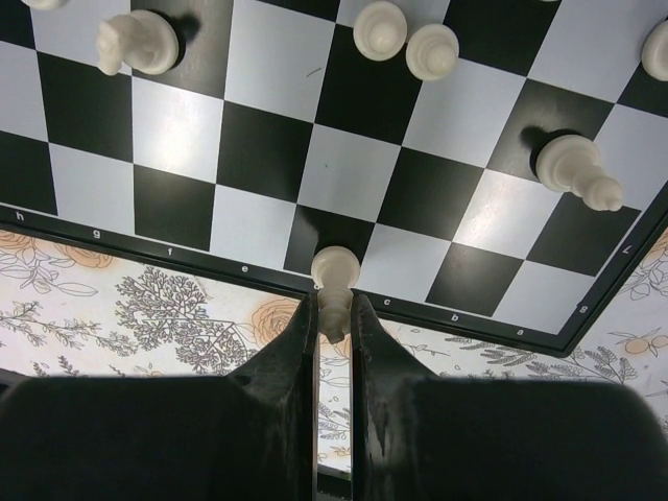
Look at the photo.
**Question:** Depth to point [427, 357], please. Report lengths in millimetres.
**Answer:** That's 220 millimetres.

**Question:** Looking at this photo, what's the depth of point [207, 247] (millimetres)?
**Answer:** Looks like 170 millimetres.

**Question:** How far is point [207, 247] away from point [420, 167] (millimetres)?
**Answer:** Roughly 92 millimetres.

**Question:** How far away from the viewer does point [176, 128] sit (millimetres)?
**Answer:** About 145 millimetres from the camera.

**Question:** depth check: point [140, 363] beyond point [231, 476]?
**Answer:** yes

